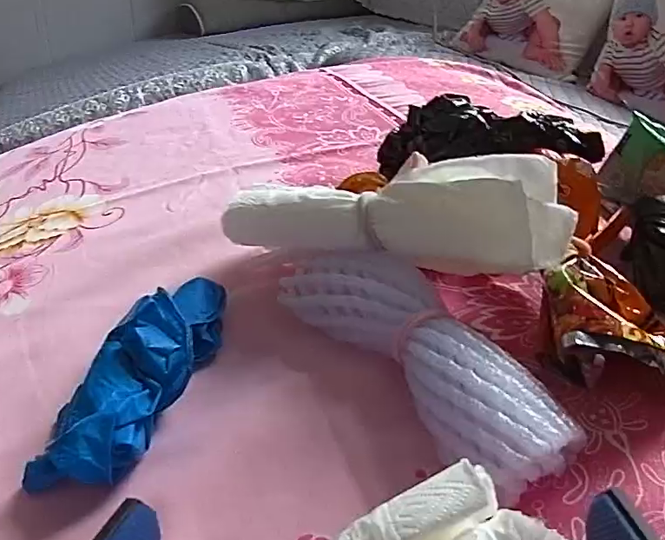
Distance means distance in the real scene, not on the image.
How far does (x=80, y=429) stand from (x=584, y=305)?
0.185 m

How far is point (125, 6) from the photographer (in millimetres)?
1914

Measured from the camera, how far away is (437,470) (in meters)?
0.178

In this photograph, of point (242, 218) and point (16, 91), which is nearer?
point (242, 218)

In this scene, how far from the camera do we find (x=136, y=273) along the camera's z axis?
29.1cm

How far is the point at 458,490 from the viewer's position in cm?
12.4

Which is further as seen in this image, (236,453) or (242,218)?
(242,218)

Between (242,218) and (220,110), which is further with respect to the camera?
(220,110)

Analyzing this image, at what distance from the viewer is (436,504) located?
0.400 ft

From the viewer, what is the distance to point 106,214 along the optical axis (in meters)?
0.359

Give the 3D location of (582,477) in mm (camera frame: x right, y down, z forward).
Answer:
(89, 72, 165)

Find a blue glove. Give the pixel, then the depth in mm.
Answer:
(138, 378), 192 mm

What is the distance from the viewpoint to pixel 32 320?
10.40 inches

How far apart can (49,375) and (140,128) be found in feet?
1.064

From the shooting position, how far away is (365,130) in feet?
1.483

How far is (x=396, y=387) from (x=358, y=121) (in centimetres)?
31.5

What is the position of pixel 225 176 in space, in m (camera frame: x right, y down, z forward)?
(-0.079, -0.070, 0.388)

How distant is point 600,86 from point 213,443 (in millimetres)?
1236
